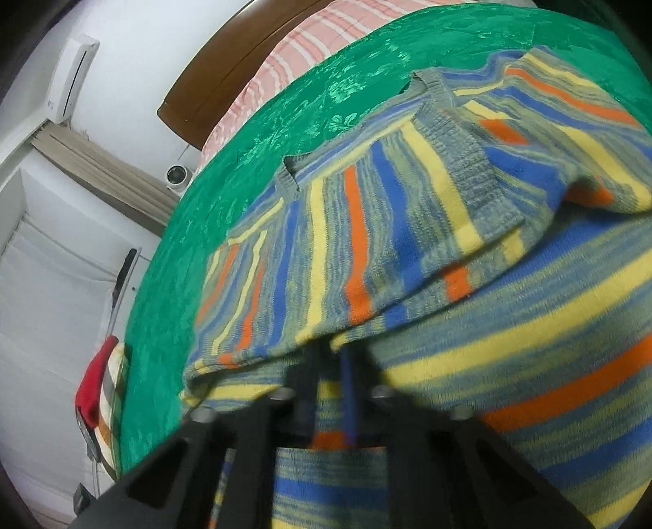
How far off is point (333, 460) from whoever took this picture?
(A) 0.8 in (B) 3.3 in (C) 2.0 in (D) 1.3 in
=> (B)
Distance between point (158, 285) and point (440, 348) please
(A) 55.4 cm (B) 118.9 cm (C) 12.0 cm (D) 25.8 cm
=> (A)
